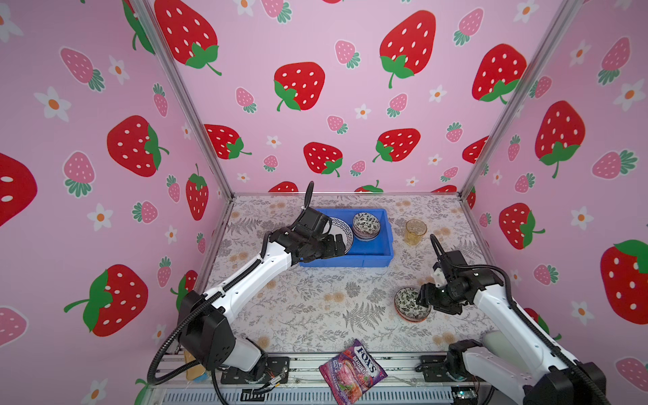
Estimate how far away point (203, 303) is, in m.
0.415
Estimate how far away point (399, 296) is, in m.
0.862
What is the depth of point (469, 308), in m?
0.878
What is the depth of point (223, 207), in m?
1.255
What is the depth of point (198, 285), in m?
0.988
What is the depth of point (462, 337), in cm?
82.2
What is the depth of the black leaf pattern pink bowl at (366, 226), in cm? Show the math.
Opposite edges: (352, 226), (381, 226)
True size ≈ 11.8 cm
Size in the image = 381 − 352 = 29 px
Focal length ≈ 250 px
Depth = focal length × true size ÷ size in the image = 250 × 11.8 ÷ 29 = 101.7 cm
